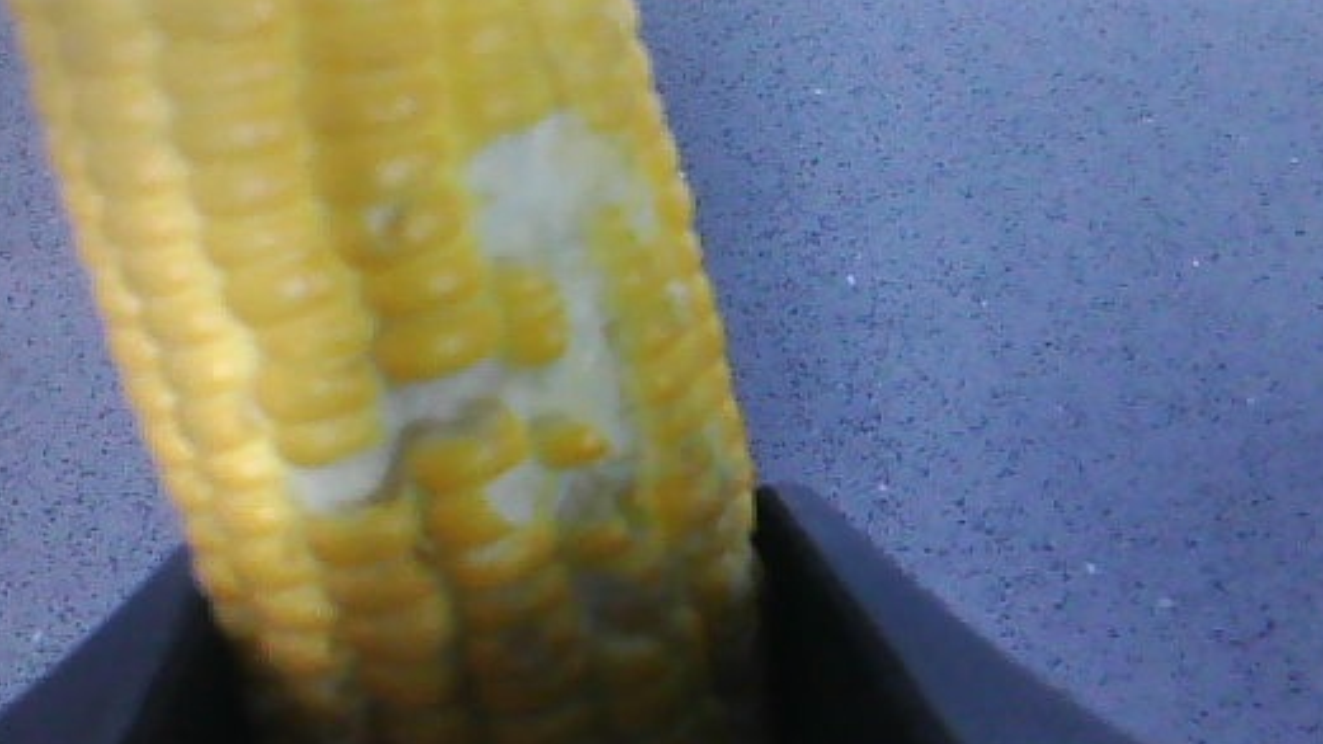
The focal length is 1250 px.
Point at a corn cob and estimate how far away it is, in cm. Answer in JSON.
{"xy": [366, 163], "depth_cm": 8.1}
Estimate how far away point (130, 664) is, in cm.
8.8
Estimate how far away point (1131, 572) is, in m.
0.420
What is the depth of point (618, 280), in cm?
8.9
